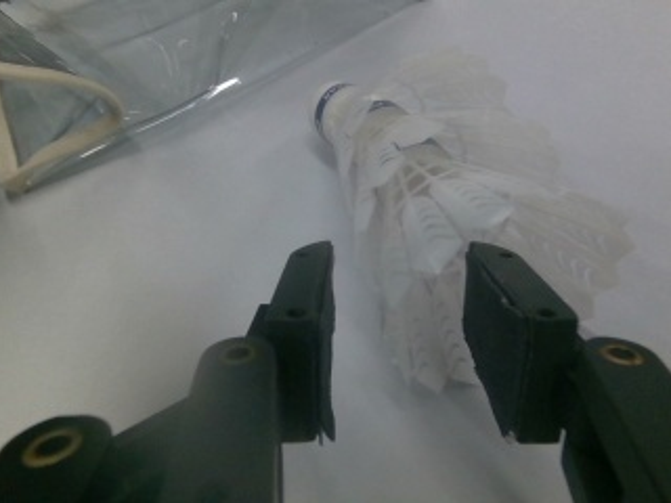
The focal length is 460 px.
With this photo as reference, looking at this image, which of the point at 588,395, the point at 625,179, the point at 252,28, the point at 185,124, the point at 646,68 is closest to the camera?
the point at 588,395

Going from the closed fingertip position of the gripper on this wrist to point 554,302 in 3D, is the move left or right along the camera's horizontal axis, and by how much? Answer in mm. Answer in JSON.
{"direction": "right", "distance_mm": 21}

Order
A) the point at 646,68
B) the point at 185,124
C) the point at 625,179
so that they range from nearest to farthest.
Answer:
1. the point at 625,179
2. the point at 646,68
3. the point at 185,124

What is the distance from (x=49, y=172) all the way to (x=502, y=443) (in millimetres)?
229

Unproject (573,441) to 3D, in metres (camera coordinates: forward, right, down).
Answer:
(0.067, 0.037, 0.029)

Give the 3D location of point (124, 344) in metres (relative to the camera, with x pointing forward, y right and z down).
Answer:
(0.161, -0.073, 0.032)

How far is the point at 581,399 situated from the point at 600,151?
130 mm

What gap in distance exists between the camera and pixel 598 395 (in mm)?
60

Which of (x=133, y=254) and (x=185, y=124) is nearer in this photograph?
(x=133, y=254)

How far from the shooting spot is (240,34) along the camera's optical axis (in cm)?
26.8

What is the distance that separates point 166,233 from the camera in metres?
0.19

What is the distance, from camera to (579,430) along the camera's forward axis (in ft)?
0.21

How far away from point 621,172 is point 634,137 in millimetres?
20

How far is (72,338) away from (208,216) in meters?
0.07

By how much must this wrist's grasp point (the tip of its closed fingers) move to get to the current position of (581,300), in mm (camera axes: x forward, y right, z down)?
(5, 51, 5)

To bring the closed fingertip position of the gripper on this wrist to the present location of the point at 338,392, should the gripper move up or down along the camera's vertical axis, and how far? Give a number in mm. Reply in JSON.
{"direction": "down", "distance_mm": 33}

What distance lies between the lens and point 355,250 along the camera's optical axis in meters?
0.16

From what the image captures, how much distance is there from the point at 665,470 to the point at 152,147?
230mm

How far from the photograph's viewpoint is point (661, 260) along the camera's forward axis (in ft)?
0.43

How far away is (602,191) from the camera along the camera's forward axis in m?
0.15

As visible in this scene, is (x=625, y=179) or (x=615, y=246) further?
(x=625, y=179)

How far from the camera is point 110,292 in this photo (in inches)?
6.95

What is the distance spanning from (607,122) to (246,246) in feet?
0.48

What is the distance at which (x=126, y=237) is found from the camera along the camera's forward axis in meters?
0.19

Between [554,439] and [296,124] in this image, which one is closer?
[554,439]

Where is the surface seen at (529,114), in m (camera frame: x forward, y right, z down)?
(0.181, 0.079, -0.056)

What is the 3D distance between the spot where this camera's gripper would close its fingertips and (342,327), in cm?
3.9
